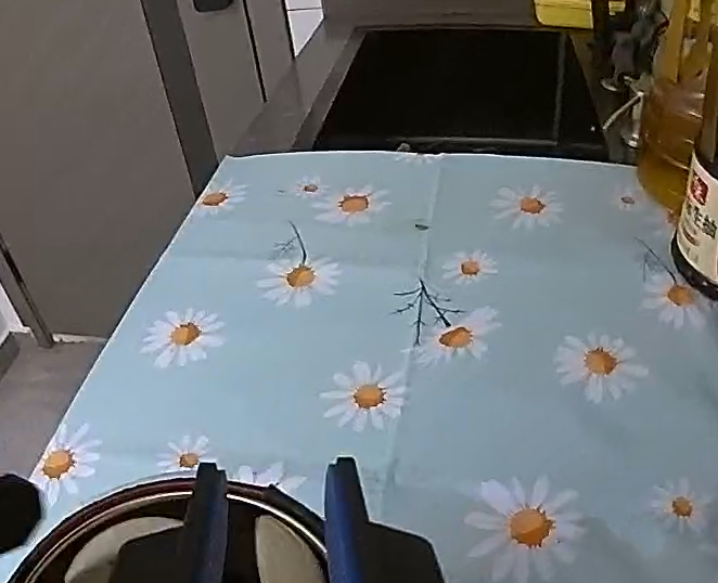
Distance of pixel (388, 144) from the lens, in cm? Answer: 70cm
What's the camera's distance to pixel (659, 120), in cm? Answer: 51cm
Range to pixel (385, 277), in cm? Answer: 50cm
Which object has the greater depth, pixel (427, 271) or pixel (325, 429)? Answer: Pixel (427, 271)
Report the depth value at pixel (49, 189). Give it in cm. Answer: 141cm
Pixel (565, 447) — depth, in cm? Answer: 37cm
